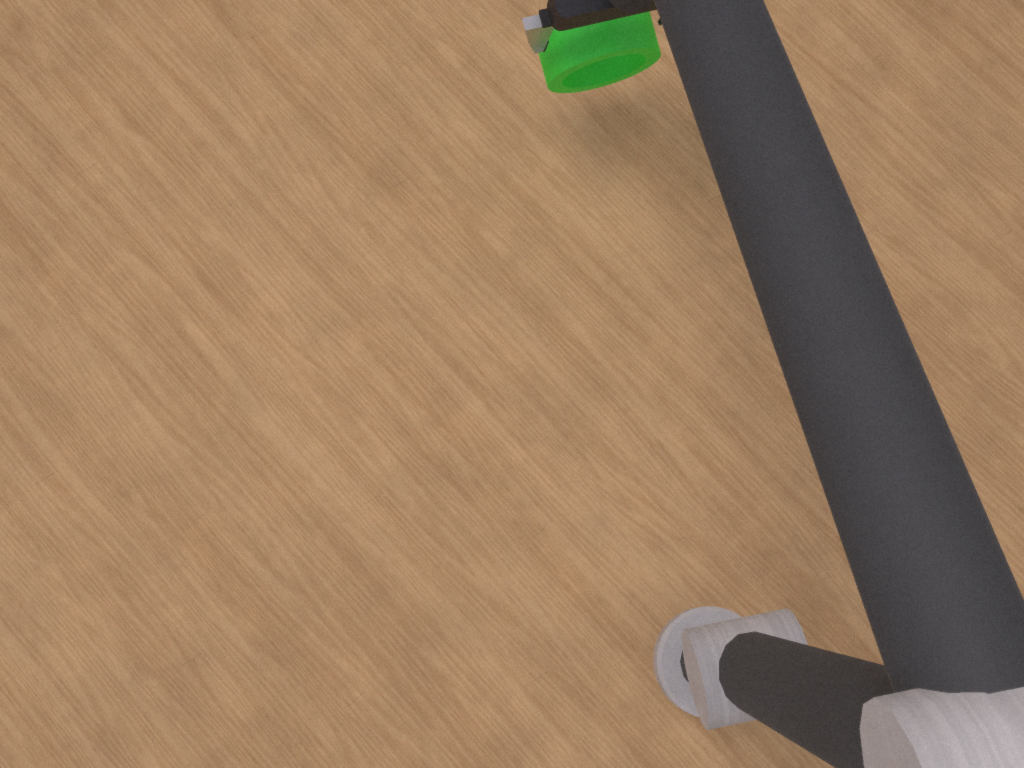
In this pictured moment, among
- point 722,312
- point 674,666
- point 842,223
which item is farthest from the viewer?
point 722,312

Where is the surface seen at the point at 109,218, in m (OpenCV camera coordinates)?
(-0.414, -0.170, 1.122)

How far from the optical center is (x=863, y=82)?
3.774 feet

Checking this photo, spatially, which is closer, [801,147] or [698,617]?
[801,147]

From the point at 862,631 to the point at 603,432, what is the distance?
1.006 ft

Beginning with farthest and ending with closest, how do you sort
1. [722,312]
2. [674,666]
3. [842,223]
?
[722,312]
[674,666]
[842,223]

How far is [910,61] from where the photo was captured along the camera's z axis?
45.49 inches

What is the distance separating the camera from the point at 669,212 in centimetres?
112.0

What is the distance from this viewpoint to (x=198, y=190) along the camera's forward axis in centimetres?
112.8

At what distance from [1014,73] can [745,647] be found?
2.436ft

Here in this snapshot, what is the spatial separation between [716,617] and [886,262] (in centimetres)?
40.3

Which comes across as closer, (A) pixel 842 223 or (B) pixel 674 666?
(A) pixel 842 223

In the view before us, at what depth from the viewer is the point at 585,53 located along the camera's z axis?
0.906 m

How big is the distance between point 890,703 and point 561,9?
585mm

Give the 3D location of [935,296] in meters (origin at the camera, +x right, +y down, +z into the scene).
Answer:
(0.426, -0.088, 1.099)

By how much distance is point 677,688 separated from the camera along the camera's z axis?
38.72 inches

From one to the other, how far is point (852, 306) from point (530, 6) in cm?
79.0

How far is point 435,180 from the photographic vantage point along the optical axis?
3.704 ft

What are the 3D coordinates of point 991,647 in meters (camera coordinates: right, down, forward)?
(0.175, 0.096, 0.399)

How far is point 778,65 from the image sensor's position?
22.82 inches

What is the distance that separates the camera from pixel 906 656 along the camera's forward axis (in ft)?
1.360

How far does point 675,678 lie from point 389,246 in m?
0.506
